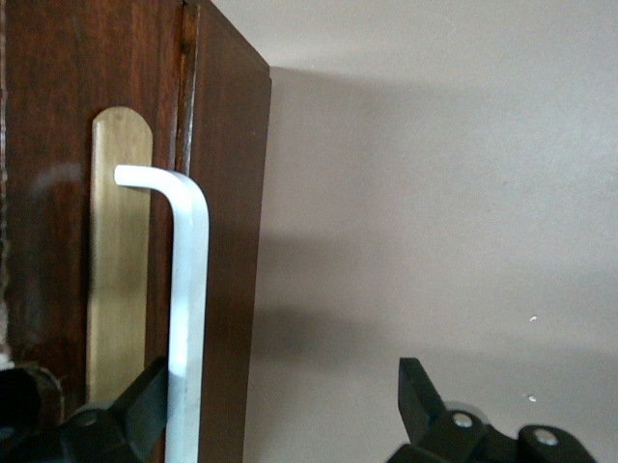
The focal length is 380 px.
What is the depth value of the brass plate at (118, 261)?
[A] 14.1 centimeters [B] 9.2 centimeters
A

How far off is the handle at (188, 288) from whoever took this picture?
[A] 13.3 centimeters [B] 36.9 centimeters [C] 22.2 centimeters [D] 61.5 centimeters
A

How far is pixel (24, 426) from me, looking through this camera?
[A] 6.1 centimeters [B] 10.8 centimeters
B

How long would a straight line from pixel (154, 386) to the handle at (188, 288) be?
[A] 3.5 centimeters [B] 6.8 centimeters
A

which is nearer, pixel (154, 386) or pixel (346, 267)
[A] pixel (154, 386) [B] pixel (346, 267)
A

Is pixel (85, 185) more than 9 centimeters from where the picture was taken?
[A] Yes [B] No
A

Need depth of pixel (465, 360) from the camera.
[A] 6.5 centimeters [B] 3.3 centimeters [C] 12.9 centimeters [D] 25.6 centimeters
D

